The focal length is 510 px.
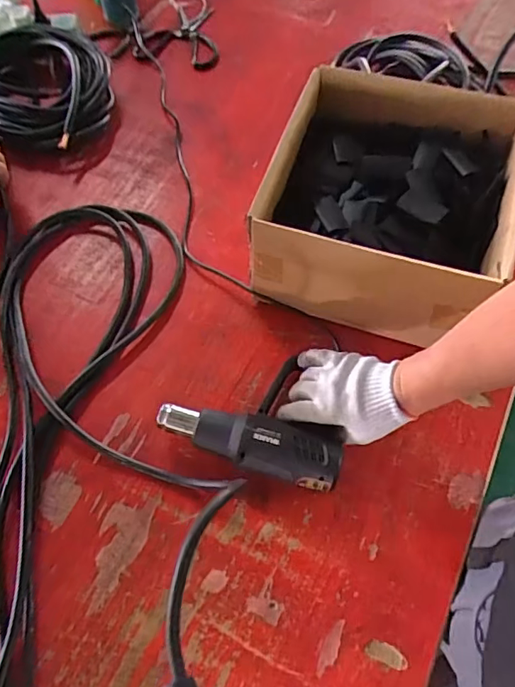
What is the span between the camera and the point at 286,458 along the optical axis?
2.011 feet

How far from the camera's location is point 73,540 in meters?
0.616

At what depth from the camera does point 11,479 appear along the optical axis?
0.639 meters

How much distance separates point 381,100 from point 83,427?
627mm

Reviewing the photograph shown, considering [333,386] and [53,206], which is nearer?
[333,386]

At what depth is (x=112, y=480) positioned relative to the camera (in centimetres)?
65.0

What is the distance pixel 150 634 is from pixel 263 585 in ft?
0.467

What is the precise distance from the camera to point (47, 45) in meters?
0.910

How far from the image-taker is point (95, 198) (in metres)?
0.885

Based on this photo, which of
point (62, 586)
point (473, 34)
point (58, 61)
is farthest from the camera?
point (473, 34)

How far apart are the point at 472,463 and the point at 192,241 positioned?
52.0 cm

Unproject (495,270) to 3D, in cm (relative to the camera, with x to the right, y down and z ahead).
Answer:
(27.7, -8.5, 62.0)

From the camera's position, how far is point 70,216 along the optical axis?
808mm

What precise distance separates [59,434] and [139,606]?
23.8cm

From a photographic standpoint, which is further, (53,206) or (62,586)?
(53,206)

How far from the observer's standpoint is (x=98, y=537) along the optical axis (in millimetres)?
620

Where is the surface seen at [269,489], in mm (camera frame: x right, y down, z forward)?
(15, 188, 656)

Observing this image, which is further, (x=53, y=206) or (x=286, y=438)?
(x=53, y=206)

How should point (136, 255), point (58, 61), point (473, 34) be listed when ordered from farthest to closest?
point (473, 34) > point (58, 61) > point (136, 255)

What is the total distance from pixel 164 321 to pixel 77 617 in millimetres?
401

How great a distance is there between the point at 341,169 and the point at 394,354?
0.282 m

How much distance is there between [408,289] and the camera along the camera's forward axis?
0.646 m

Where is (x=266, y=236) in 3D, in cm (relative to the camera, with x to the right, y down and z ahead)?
(1.0, -13.2, 64.4)
